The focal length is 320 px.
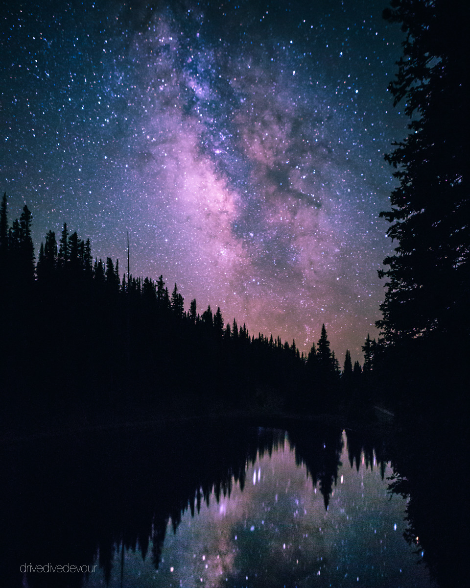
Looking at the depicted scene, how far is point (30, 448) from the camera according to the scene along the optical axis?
20078 mm

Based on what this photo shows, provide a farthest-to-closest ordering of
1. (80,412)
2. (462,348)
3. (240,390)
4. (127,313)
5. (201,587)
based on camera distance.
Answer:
1. (240,390)
2. (127,313)
3. (80,412)
4. (462,348)
5. (201,587)

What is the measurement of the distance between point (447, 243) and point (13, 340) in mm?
33403

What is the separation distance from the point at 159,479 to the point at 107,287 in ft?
126

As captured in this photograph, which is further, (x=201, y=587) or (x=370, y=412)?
(x=370, y=412)

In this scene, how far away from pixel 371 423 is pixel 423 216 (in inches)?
1567

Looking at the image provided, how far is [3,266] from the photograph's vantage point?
31.9 meters

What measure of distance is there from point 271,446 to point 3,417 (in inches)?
817

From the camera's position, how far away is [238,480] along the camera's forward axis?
14.4m

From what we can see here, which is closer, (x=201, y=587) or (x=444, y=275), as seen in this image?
(x=201, y=587)

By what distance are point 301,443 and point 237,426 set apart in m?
12.3

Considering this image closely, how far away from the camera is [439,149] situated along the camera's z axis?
8906 millimetres

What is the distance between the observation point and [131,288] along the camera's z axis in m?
58.5

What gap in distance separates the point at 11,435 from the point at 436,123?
1214 inches

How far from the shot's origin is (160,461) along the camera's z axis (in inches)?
681

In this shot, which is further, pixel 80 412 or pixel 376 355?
pixel 80 412

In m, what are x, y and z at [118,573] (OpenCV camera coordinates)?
(-2.46, 5.90, 6.70)

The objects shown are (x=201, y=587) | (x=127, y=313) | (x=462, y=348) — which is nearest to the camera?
(x=201, y=587)

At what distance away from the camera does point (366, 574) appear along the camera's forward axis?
6805 mm

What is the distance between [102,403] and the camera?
35.3 metres

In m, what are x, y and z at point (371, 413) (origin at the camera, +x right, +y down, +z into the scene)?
(19.56, 17.04, 45.28)

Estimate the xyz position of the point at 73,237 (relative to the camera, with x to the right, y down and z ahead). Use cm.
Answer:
(-2199, -769, 4306)

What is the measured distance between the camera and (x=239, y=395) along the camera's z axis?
61094 mm
